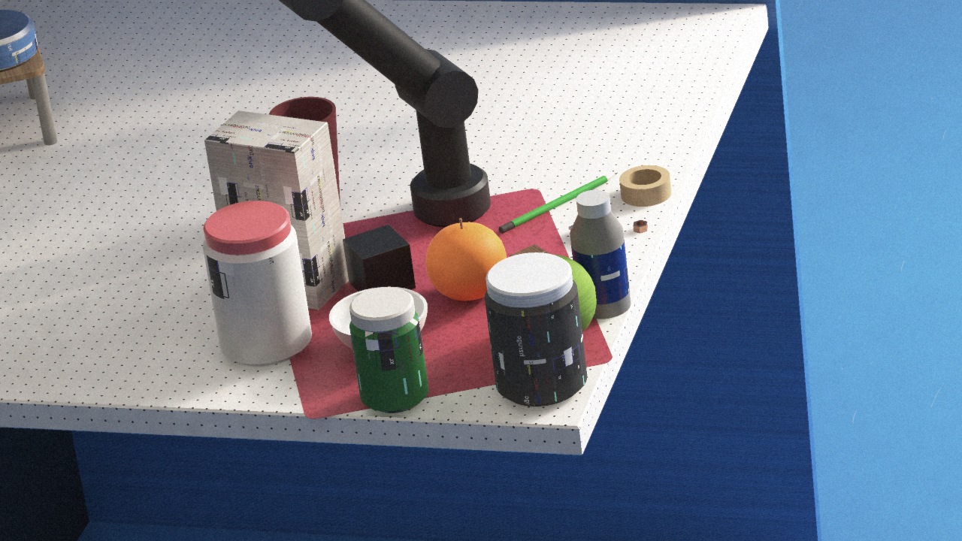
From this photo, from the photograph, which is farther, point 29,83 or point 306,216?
point 29,83

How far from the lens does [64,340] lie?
317.5cm

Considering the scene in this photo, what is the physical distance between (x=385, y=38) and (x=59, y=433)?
3.693 feet

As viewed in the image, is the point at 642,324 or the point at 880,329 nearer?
the point at 642,324

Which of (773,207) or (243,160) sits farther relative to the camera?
(773,207)

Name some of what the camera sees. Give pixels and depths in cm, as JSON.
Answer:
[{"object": "jar", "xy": [388, 350], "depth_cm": 295.8}]

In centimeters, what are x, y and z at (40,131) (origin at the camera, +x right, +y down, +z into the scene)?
(-45.6, -14.3, 356.7)

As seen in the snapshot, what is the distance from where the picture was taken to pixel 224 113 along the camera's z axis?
3.555 meters

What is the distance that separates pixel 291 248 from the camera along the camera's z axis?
3055 millimetres

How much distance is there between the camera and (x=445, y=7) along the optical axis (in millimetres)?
3724

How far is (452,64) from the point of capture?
3233 millimetres

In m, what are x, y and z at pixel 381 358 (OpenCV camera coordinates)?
(-0.086, 0.075, 2.962)

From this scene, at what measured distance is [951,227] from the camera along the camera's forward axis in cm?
463.5

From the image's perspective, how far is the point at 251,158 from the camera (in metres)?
3.117

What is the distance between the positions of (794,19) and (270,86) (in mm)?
1809

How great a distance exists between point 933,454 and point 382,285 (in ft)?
3.897

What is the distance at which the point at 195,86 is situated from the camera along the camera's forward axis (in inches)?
142.56

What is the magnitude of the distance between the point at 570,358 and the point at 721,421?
980mm
